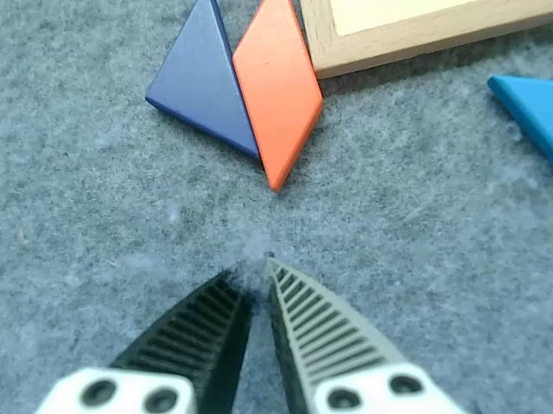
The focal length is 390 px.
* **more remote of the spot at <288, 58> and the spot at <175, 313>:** the spot at <288, 58>
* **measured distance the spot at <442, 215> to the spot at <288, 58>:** 0.07 m
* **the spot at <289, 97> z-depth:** 0.13 m
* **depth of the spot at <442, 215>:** 0.13 m
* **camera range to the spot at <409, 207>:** 0.13 m
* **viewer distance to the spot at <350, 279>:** 0.13 m
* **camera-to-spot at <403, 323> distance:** 0.13 m
